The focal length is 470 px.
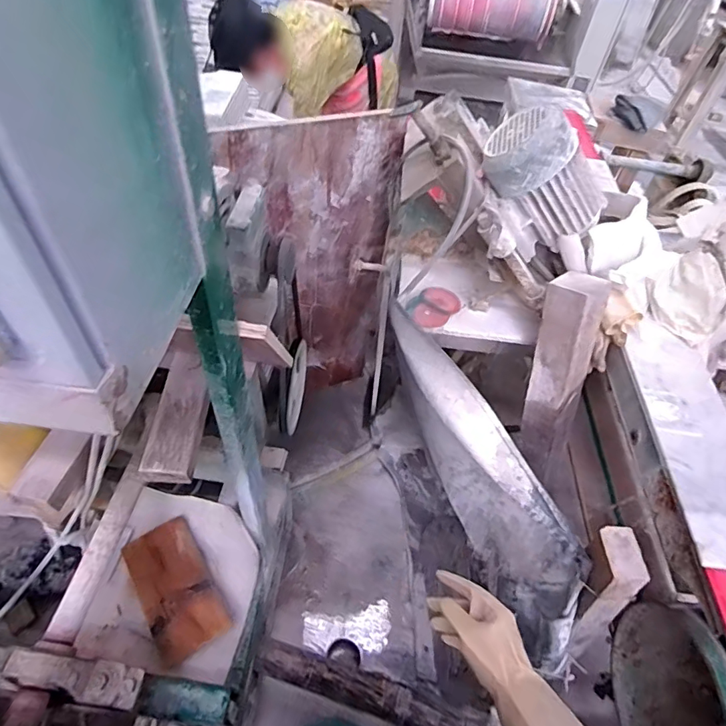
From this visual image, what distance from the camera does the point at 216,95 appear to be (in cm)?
125.0

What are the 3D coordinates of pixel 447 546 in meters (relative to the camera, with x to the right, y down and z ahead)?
(0.219, 0.476, 1.231)

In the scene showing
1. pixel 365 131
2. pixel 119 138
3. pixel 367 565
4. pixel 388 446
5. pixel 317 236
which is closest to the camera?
pixel 119 138

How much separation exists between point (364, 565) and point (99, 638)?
2.301 ft

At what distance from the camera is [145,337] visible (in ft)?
1.014

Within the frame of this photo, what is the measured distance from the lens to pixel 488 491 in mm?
983

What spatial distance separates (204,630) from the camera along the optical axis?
0.820 metres

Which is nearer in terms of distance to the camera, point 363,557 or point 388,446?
point 363,557

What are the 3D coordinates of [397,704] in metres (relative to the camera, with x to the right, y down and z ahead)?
(0.063, 0.622, 0.864)

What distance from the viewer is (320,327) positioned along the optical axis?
1.430 metres

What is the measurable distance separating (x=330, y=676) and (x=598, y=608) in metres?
0.504

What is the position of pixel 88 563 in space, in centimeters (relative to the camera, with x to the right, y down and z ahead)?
(-39.7, 29.0, 68.6)

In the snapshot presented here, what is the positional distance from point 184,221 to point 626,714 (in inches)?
37.74

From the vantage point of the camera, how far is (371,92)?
5.587 ft

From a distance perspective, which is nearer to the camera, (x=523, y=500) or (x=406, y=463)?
(x=523, y=500)

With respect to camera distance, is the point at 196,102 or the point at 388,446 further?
the point at 388,446

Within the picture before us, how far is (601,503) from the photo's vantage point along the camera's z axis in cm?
100.3

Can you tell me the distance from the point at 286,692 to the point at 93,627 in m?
0.504

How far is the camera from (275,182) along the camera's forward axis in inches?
39.61

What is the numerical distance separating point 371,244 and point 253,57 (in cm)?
79.5

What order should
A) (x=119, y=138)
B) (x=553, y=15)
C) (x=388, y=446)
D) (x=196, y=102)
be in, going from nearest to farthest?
1. (x=119, y=138)
2. (x=196, y=102)
3. (x=388, y=446)
4. (x=553, y=15)

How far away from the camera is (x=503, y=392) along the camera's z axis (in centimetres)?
179.8

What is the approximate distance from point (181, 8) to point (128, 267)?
0.535 ft
